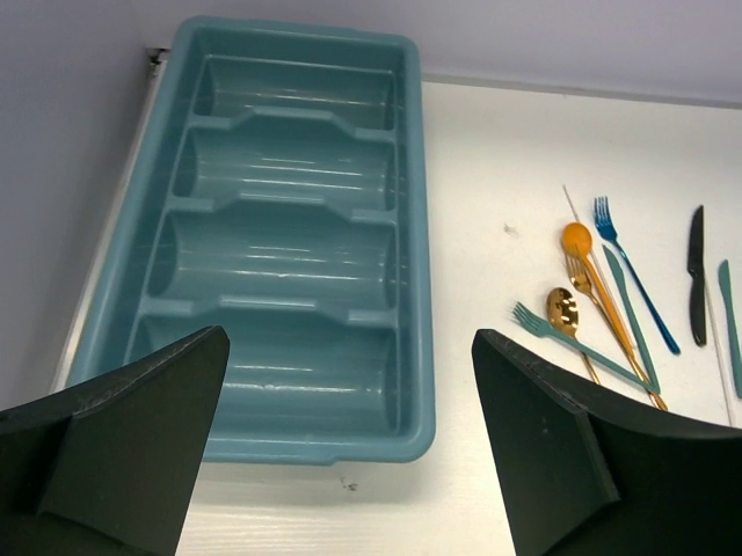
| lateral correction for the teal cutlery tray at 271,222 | Left |
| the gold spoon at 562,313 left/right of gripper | Right |
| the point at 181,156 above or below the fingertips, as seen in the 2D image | Above |
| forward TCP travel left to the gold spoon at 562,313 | 21.6 cm |
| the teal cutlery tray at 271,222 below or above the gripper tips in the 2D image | Above |
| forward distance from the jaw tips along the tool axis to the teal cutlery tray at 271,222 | 28.3 cm |
